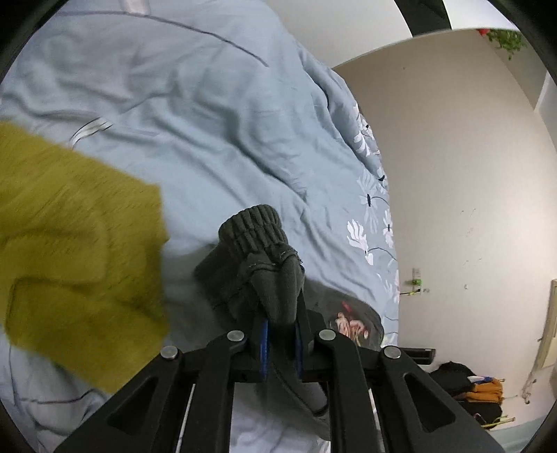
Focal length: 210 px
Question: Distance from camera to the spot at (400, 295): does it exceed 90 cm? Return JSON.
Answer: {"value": true}

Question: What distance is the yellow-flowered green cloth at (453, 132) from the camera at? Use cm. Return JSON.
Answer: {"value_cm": null}

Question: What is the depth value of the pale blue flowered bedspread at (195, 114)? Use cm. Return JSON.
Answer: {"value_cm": 24.0}

